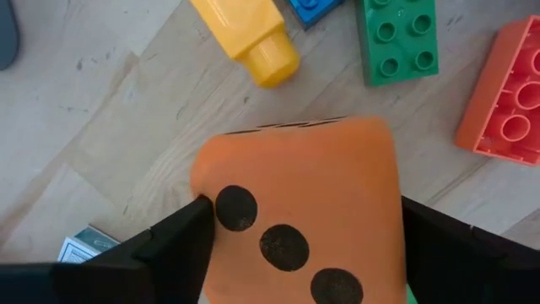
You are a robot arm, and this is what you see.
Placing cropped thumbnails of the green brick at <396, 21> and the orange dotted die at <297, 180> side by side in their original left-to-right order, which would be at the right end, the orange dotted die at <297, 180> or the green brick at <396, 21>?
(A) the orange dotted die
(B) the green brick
B
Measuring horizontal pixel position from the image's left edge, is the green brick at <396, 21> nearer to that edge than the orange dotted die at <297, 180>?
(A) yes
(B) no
B
